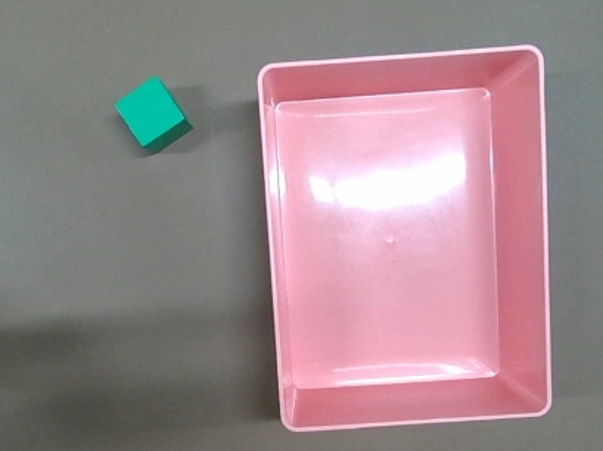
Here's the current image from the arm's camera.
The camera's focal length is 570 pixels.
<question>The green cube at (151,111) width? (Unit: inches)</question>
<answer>~1.9 in</answer>
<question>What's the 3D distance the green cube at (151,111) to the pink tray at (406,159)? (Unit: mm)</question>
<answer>~253 mm</answer>
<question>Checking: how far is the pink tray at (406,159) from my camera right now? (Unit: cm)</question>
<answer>~57.4 cm</answer>
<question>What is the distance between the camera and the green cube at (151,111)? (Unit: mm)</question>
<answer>~532 mm</answer>
